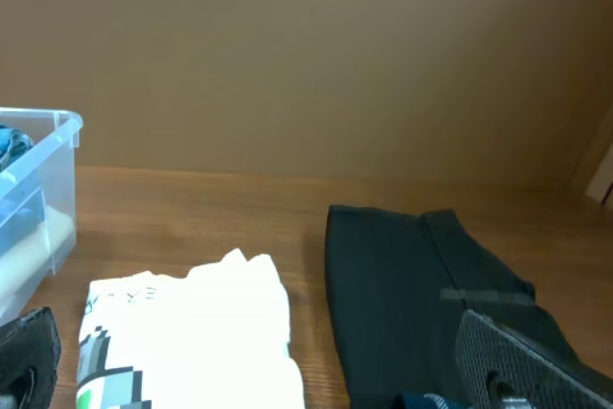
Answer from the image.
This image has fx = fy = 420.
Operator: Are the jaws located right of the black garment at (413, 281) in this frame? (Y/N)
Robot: N.
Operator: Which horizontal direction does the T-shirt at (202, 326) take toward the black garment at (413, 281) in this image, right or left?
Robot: right
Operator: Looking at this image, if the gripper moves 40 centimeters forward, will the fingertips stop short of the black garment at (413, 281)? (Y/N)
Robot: N.
